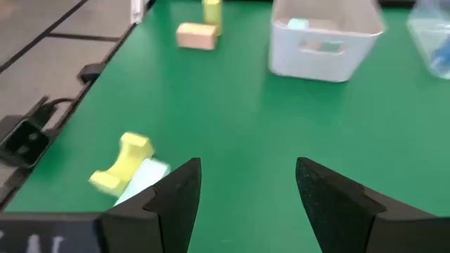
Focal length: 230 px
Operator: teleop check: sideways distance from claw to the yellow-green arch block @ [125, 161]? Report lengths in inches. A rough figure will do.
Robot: Left 5 inches
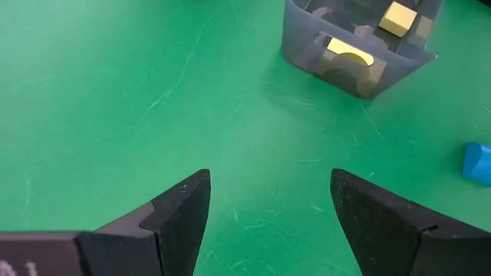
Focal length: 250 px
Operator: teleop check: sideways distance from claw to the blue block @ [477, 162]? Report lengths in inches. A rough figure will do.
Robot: Right 8 inches
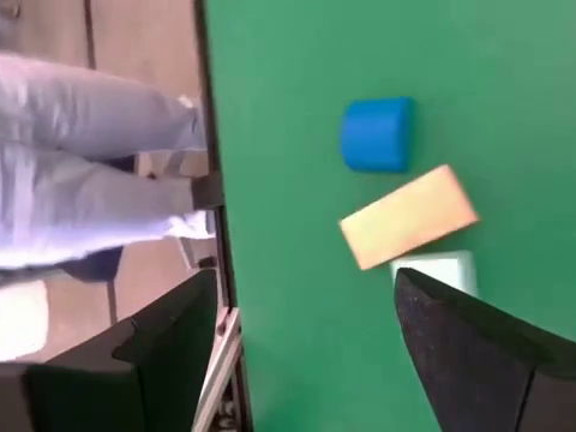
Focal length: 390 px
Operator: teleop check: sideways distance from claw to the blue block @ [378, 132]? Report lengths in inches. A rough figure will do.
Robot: Right 2 inches
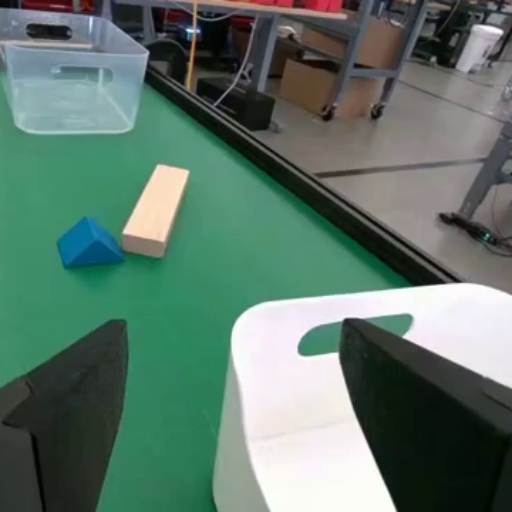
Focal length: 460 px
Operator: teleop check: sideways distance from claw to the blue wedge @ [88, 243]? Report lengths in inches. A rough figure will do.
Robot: Left 3 inches
